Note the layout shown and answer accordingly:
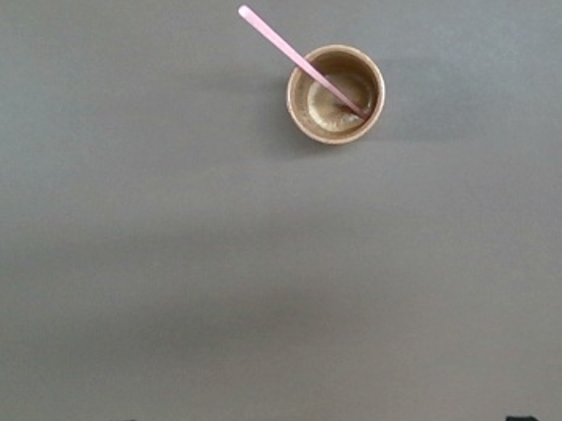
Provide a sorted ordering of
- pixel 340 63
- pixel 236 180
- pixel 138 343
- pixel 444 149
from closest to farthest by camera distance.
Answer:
pixel 340 63 → pixel 444 149 → pixel 236 180 → pixel 138 343

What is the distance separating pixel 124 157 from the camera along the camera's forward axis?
26.28 inches

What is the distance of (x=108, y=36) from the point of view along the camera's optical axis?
0.65 meters

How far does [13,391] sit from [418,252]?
18.56 inches

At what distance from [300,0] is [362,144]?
0.16 metres

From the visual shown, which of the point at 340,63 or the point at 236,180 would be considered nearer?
the point at 340,63

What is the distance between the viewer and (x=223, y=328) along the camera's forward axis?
0.68m

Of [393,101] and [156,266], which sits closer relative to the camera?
[393,101]

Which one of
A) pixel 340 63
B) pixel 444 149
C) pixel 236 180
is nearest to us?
pixel 340 63

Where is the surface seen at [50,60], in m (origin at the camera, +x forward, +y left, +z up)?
(0.663, 0.232, 0.154)

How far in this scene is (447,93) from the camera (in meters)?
0.61

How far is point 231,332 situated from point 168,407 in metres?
0.11

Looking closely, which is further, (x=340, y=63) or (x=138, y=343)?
(x=138, y=343)

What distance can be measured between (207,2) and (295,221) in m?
0.24

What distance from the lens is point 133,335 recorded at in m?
0.70

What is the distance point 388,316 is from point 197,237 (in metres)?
0.22

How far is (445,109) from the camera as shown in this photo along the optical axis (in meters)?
0.61

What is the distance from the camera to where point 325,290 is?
2.152ft

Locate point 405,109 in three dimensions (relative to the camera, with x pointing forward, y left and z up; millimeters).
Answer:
(616, -126, 102)

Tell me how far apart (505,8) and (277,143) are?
10.42 inches

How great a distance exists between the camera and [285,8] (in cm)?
62.0

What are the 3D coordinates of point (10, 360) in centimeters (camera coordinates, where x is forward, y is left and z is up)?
(72.1, 29.3, -16.5)

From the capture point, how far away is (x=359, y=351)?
658 mm
